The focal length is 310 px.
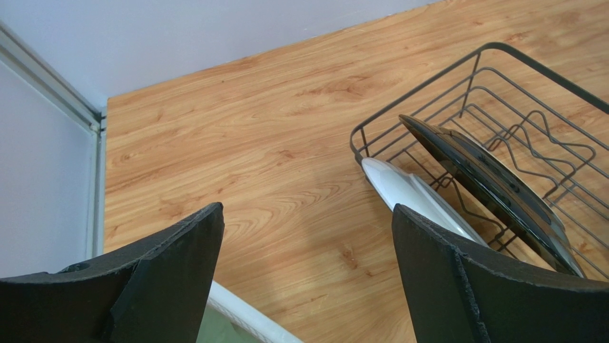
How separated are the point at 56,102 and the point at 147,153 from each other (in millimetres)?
183

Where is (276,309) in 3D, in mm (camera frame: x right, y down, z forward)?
(-39, 164, 374)

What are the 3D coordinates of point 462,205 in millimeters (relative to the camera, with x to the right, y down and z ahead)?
(206, 41, 411)

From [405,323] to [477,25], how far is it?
53.9cm

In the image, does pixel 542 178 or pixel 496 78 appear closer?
pixel 542 178

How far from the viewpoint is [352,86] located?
20.88 inches

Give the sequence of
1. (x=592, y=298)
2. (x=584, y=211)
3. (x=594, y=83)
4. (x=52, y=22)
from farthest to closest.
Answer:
(x=594, y=83)
(x=52, y=22)
(x=584, y=211)
(x=592, y=298)

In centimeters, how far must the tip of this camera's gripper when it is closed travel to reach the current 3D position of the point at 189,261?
6.0

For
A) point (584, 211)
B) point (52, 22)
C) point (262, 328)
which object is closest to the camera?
point (262, 328)

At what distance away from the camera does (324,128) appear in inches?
19.45

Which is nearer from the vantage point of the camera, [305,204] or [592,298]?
[592,298]

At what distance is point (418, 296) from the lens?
0.368 ft

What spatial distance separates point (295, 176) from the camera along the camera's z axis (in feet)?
1.505

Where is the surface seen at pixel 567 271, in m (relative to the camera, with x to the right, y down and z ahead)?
(0.180, 0.068, 0.213)

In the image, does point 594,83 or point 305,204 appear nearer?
point 305,204

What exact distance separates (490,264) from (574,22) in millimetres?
706

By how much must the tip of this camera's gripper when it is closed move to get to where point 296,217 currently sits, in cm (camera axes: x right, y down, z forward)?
(-1.7, 4.1, 27.9)

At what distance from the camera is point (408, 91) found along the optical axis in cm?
51.0

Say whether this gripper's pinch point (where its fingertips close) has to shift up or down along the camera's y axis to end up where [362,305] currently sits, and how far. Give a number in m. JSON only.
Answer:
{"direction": "down", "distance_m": 0.137}

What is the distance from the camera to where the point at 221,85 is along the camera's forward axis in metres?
0.562

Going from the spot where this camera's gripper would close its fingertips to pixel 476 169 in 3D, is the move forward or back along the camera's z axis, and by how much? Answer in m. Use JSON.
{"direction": "forward", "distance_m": 0.089}

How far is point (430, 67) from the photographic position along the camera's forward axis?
0.534m

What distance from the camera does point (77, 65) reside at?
0.510 metres

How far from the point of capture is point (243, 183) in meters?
0.462

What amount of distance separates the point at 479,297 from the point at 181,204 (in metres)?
0.445

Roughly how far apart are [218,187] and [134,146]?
179 millimetres

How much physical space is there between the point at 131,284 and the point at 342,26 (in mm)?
625
